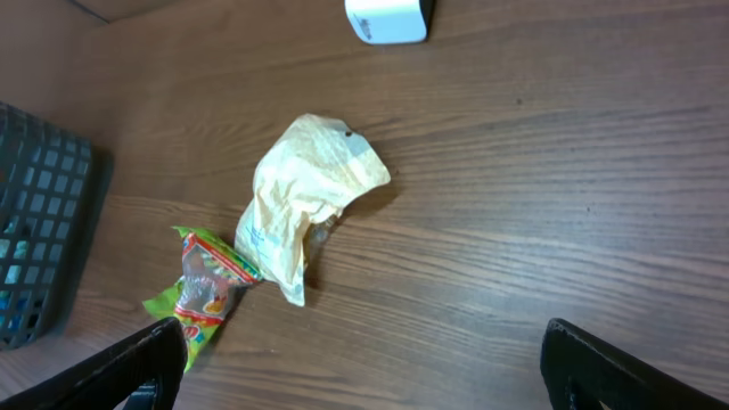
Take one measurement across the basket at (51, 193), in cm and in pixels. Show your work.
Real size ≈ 31.6 cm
Edges: (53, 126), (53, 325)
Size in the image = 325 - 126 = 199 px
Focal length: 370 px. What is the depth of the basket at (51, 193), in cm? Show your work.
Distance = focal length × real size / size in the image = 370 × 31.6 / 199 = 58.8 cm
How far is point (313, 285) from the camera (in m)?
0.417
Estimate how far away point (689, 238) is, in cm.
27.9
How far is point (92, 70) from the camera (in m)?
0.790
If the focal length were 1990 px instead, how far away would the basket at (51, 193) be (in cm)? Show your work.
Distance = focal length × real size / size in the image = 1990 × 31.6 / 199 = 316.0 cm
